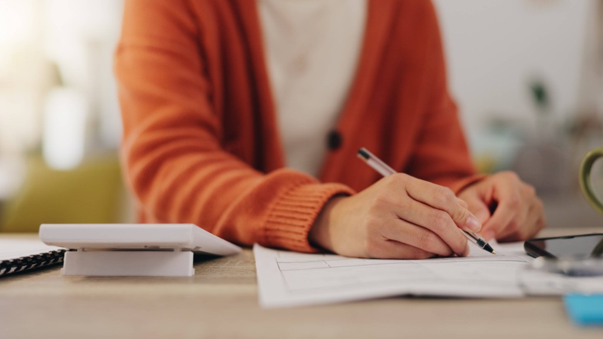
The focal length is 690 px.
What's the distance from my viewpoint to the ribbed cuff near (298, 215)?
63.7 centimeters
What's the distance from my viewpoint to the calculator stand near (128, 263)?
54.4 centimeters
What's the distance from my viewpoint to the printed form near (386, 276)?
49.5 centimeters
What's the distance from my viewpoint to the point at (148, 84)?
81.8 centimeters
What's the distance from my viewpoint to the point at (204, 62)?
90.3 centimeters
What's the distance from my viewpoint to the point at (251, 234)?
68.1 centimeters
